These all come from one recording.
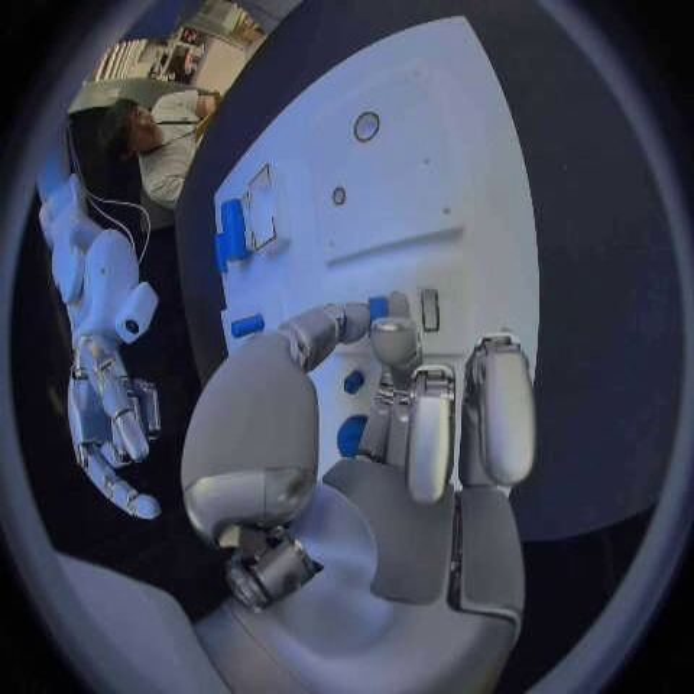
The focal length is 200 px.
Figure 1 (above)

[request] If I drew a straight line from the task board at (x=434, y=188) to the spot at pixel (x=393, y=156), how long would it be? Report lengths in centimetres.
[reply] 4 centimeters
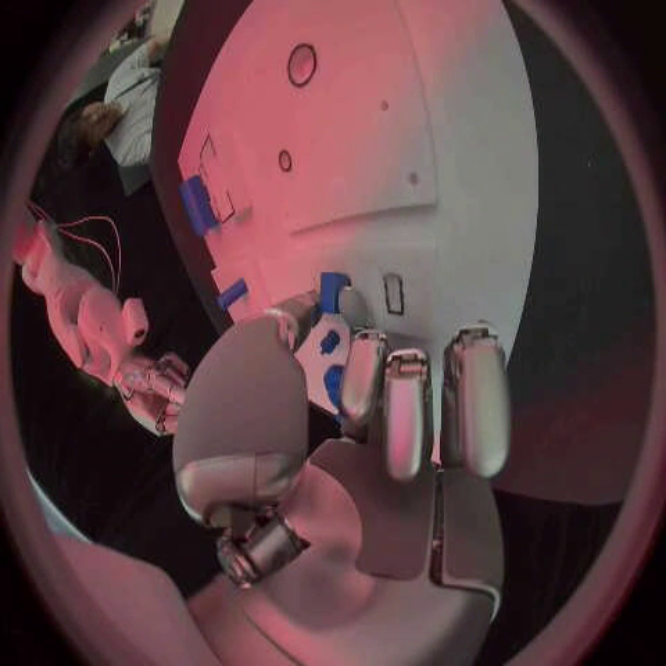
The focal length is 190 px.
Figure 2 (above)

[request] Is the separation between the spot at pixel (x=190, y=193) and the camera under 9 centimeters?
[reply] No
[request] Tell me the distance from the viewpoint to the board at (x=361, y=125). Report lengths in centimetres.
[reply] 7 centimeters
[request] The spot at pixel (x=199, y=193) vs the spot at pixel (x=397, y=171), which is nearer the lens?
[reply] The spot at pixel (x=397, y=171)
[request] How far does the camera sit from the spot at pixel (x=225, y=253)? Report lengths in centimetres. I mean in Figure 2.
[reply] 23 centimeters
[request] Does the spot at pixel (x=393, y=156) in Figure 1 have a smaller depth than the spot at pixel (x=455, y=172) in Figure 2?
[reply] No
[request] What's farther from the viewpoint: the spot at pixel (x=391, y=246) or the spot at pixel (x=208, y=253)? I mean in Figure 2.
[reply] The spot at pixel (x=208, y=253)
